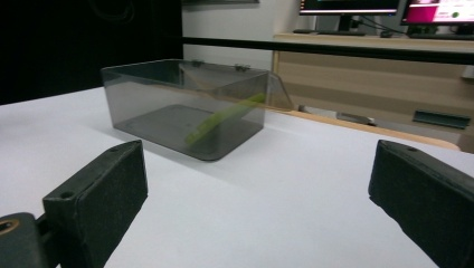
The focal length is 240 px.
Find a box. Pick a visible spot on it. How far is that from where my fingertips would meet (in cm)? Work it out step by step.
Where the fingertips would meet: at (255, 147), depth ≈ 11.2 cm
Box: at (188, 104), depth ≈ 30.0 cm
Forward = object depth - fingertip depth = 30.0 - 11.2 = 18.8 cm
Right of the fingertips ≈ -6.8 cm
Down from the fingertips ≈ -4.3 cm
Straight-line distance = √(forward² + right² + down²) = √(18.8² + (-6.8)² + (-4.3)²) = 20.4 cm
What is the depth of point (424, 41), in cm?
110.2
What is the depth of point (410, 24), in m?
1.407
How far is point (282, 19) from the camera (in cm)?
150.3
